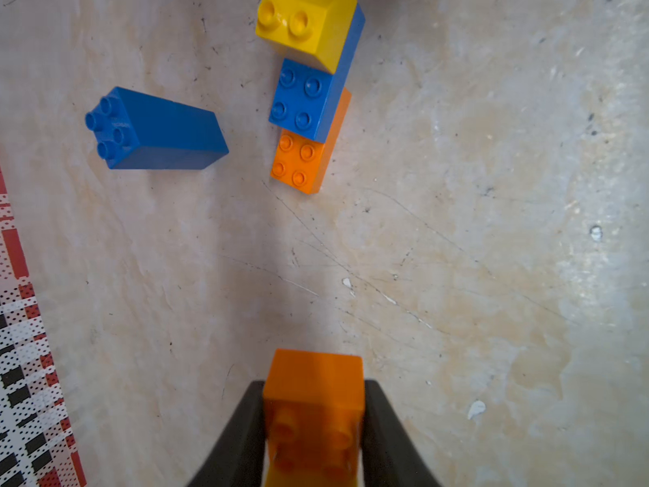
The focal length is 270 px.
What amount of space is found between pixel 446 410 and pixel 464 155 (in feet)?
0.539

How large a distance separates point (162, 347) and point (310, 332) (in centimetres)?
18.6

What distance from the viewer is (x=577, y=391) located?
0.561ft

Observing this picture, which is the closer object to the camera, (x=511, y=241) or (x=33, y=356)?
(x=511, y=241)

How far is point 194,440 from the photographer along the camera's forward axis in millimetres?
311

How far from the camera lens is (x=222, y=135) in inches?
8.32

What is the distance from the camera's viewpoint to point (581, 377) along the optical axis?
16.9cm

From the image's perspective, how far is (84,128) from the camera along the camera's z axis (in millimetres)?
262

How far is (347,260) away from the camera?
20.0 centimetres

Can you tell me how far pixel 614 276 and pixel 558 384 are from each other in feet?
0.222

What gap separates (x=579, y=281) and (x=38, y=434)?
0.686m

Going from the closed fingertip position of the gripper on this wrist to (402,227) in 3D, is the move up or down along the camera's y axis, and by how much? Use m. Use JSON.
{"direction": "up", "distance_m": 0.059}

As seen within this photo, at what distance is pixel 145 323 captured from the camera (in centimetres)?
29.6

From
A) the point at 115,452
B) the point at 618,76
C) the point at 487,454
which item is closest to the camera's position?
the point at 618,76

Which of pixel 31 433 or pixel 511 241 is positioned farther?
pixel 31 433

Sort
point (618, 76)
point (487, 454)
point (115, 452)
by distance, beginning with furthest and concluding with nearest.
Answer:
point (115, 452), point (487, 454), point (618, 76)

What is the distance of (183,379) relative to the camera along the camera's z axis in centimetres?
29.3

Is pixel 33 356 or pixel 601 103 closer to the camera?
pixel 601 103

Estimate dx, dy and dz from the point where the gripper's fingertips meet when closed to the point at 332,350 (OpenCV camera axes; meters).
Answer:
(0.010, 0.031, 0.126)

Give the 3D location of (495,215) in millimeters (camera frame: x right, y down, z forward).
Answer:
(99, -15, 164)

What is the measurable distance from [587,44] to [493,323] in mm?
144

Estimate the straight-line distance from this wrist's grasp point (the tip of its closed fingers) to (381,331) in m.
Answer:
0.118

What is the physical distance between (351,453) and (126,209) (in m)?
0.294

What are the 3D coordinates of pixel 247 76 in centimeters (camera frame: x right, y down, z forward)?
(-5.6, -11.4, 19.5)

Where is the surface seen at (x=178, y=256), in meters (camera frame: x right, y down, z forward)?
(-0.141, 0.011, 0.256)

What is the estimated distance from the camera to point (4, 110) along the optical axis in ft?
0.990

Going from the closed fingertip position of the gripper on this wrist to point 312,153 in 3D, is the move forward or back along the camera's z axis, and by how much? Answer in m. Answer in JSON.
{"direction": "forward", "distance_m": 0.072}
